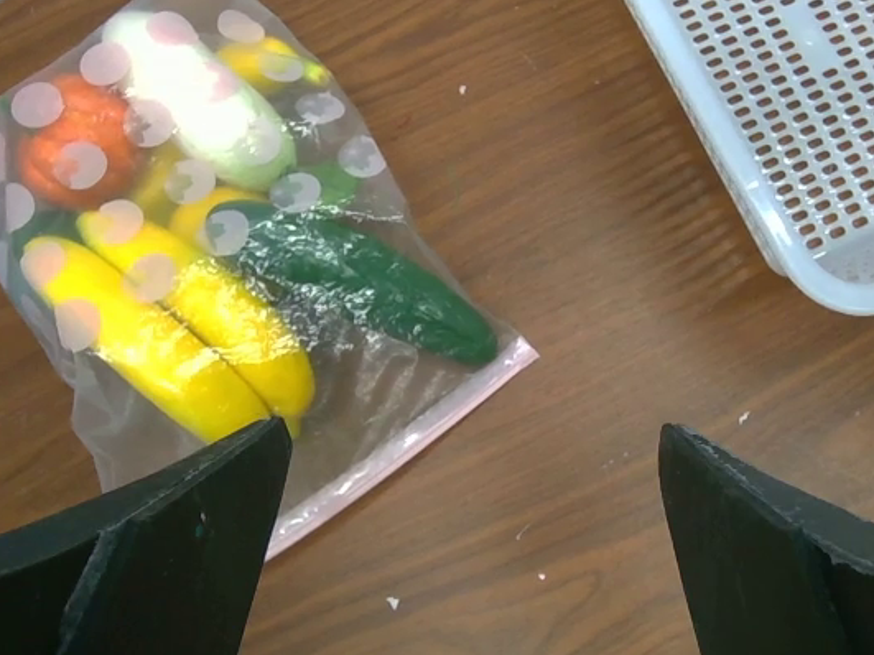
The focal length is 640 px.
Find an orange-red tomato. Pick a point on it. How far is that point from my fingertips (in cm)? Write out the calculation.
Where the fingertips would meet: pixel (470, 434), depth ≈ 14.8 cm
Orange-red tomato: pixel (91, 117), depth ≈ 32.8 cm
Forward = object depth - fingertip depth = 32.8 - 14.8 = 18.0 cm
Right of the fingertips ≈ -20.7 cm
Down from the fingertips ≈ -13.3 cm
Distance = √(forward² + right² + down²) = √(18.0² + (-20.7)² + (-13.3)²) = 30.5 cm
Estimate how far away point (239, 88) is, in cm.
32.7
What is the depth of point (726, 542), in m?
0.104
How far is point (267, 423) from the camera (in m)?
0.137
